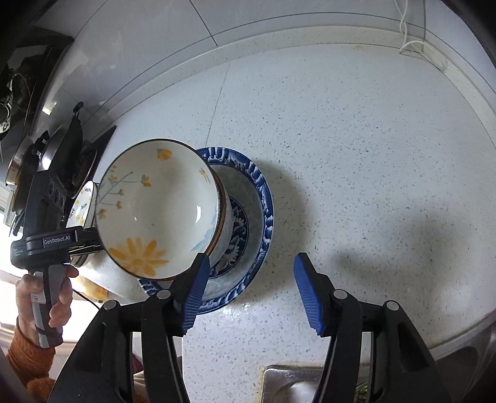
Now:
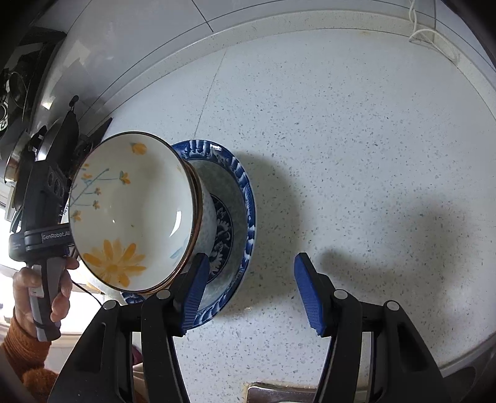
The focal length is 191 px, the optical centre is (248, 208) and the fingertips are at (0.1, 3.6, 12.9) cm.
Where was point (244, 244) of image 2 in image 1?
[261, 235]
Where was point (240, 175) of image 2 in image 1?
[257, 177]
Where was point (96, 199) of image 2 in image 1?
[119, 199]
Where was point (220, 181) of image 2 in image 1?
[235, 183]
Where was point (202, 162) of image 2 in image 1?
[219, 167]
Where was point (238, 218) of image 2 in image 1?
[252, 215]
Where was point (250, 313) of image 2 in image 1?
[265, 298]
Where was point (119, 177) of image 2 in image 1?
[141, 180]
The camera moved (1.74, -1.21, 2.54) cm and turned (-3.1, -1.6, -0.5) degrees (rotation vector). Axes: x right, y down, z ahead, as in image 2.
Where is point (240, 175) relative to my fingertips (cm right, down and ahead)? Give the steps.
In image 1: (257, 177)
Lens distortion: small
Without the rotation = (257, 177) rotated by (3.1, 1.6, 0.5) degrees = (263, 166)
Shift in x = 263 − 240 = 23 px
Pixels from centre = 263 − 248 = 15 px
Depth = (focal length × move right − pixels from centre × move ahead) / shift = (191 × 1.74 − 15 × 2.54) / 23 = (332.34 − 38.1) / 23 = 294.24 / 23 = 12.8 cm
Right of the camera = (x − centre x) × depth / focal length = (240 − 248) × 12.8 / 191 = -0.5 cm
Down from the camera = (y − centre y) × depth / focal length = (175 − 208) × 12.8 / 191 = -2.2 cm
Offset = (right, down, depth) − fingertips = (-0.5, -2.2, 12.8) − (0.1, 3.6, 12.9) = (-0.6, -5.8, -0.1) cm
If I closed now, would that point be between the fingertips? no
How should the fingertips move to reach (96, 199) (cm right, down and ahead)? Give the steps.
In image 1: (119, 199)
Lens distortion: too large to triangulate
Estimated depth ≈ 13.4 cm
Right of the camera ≈ -14.0 cm
Down from the camera ≈ -0.9 cm
Offset = (right, down, depth) − fingertips = (-14.0, -0.9, 13.4) − (0.1, 3.6, 12.9) = (-14.1, -4.5, 0.5) cm
If I closed now, would that point be between the fingertips? no
